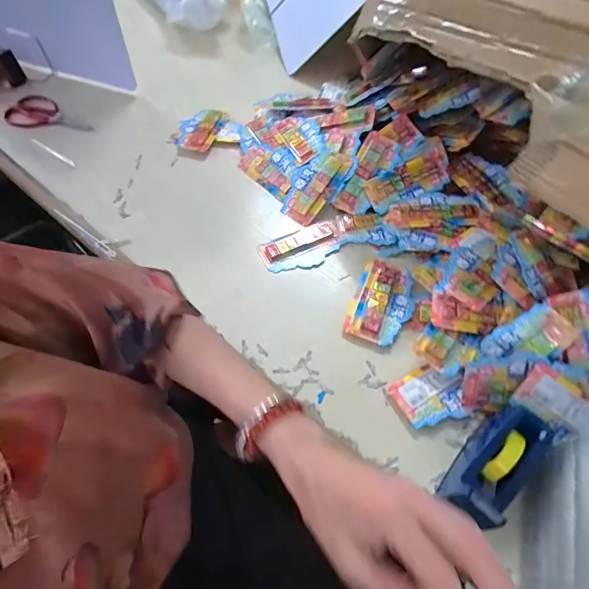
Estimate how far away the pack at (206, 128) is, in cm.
79.0
